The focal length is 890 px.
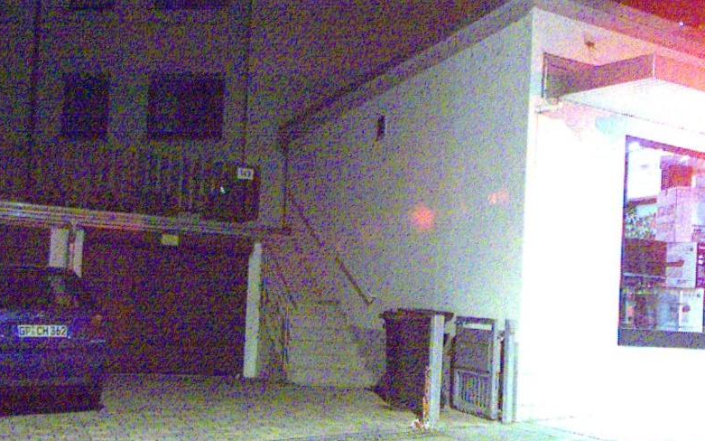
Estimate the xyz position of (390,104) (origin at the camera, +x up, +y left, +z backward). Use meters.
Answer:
(1.50, -0.48, -12.35)

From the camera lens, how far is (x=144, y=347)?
12.9 m

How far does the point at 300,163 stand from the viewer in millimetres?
15873

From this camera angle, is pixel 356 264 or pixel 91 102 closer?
pixel 356 264

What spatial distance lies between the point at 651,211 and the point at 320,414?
563cm

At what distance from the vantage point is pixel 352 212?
1338 centimetres

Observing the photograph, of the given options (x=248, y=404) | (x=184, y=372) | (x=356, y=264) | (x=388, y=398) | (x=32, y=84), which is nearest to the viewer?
(x=248, y=404)

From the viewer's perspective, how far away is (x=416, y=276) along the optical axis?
37.0ft

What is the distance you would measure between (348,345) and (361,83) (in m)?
3.71

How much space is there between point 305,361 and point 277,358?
0.45 metres

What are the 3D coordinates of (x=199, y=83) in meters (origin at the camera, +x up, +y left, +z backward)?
(2.80, 3.26, -18.87)

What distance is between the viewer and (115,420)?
305 inches

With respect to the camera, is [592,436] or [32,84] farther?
[32,84]

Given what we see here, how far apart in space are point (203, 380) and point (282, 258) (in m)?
4.52

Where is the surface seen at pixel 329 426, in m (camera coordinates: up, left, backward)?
(-1.76, 0.21, -7.91)

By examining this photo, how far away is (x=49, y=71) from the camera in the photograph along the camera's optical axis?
61.5ft

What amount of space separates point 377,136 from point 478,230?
3186 mm

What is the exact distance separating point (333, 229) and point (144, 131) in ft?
21.0

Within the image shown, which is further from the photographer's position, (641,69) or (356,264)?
(356,264)

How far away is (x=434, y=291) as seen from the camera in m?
10.8

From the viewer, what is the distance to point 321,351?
12.5 meters

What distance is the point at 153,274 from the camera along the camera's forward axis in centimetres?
1305

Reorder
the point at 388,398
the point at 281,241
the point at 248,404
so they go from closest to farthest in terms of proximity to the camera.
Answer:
1. the point at 248,404
2. the point at 388,398
3. the point at 281,241
